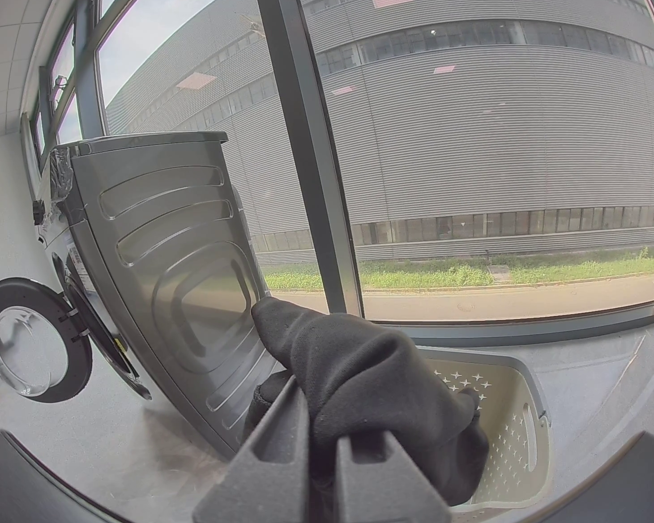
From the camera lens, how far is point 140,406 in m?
0.718

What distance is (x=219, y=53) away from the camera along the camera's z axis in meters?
0.624

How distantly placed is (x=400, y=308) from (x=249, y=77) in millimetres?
1018

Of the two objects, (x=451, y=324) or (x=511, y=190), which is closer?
(x=511, y=190)

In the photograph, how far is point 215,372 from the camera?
47.1 centimetres

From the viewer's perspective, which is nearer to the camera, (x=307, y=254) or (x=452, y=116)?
(x=452, y=116)

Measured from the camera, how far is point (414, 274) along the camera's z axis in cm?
78.5

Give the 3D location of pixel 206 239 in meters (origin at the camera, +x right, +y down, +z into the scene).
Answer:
(-0.266, -0.048, 0.474)

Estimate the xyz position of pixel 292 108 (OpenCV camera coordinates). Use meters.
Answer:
(-0.089, -0.413, 0.545)

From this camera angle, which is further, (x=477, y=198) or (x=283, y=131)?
(x=283, y=131)

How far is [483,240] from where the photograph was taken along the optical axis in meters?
0.650

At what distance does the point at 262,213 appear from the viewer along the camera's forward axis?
87.1 centimetres

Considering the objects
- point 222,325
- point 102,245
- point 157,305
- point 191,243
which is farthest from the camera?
point 222,325

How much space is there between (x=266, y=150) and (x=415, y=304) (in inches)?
30.67

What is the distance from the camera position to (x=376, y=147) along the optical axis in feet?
2.073

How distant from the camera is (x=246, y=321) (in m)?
0.586

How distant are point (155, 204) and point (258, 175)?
19.59 inches

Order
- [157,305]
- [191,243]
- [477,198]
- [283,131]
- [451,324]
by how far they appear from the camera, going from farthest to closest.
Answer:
[451,324], [283,131], [477,198], [191,243], [157,305]

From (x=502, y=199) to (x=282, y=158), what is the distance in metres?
0.711

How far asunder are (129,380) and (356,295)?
0.827 meters

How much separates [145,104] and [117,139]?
997 millimetres

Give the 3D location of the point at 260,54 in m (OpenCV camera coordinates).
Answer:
(-0.221, -0.709, 0.600)

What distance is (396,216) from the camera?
2.328 ft
